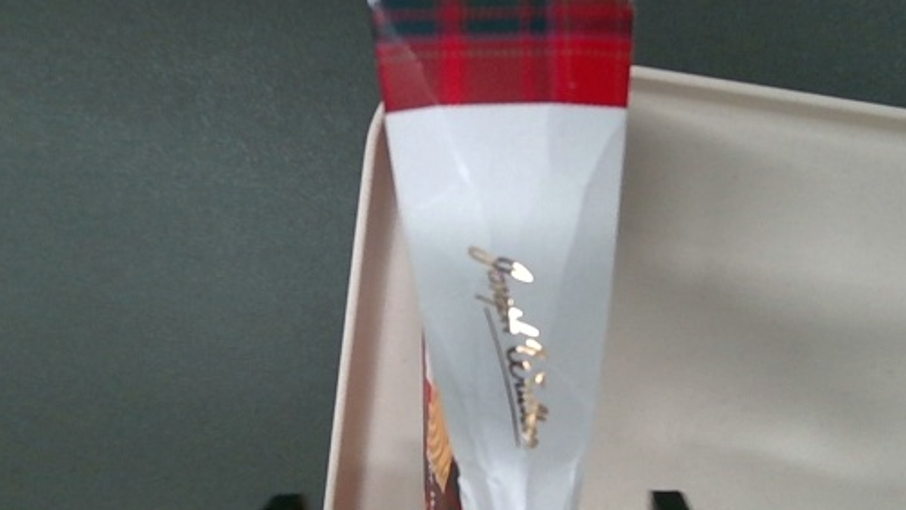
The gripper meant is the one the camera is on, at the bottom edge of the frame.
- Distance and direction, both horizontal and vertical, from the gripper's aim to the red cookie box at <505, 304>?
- 0.9 cm right, 5.8 cm up.
